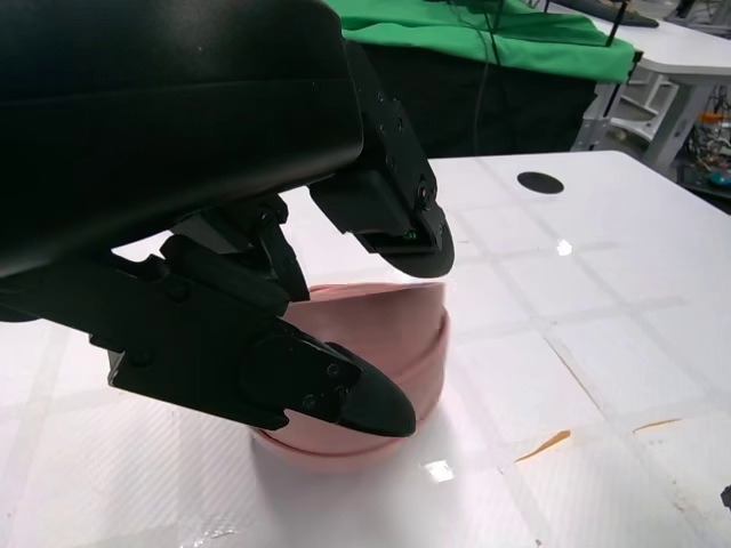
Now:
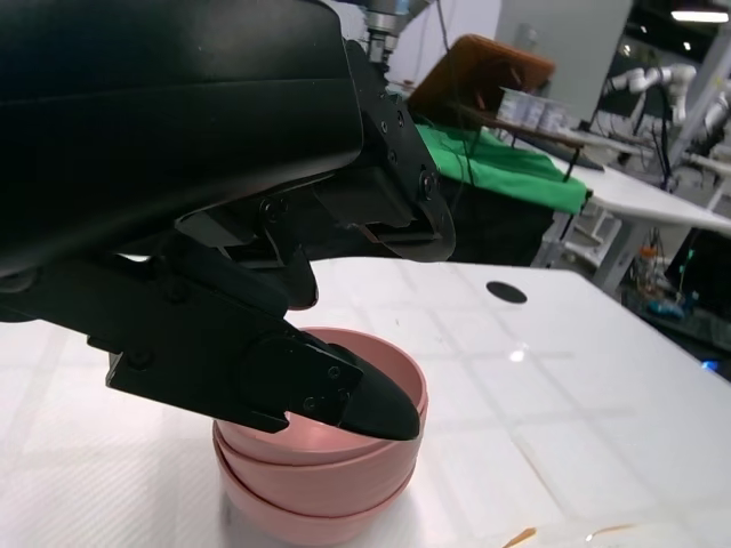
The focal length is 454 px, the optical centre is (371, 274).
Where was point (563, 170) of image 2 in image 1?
[606, 32]
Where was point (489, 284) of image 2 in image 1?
[520, 176]
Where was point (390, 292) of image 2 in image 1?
hidden
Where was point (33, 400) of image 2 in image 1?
[57, 346]
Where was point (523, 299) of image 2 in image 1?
[560, 188]
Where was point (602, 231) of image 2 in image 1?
[656, 100]
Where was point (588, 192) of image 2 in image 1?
[637, 54]
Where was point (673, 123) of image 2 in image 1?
out of view
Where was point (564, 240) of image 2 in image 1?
[609, 115]
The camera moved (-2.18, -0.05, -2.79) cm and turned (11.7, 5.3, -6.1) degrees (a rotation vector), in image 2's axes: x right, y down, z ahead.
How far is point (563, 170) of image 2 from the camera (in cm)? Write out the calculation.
Same point in image 1: (606, 32)
Lens distortion: small
Corrected for the turn = (606, 32) rotated by (-11.7, -5.3, 6.1) degrees = (557, 168)
Disparity in x = 557 - 563 = -6 px, too small to triangulate
Depth by eye ≈ 107.4 cm
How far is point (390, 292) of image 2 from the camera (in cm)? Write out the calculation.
Same point in image 1: hidden, so can't triangulate
Depth by eye ≈ 54.0 cm
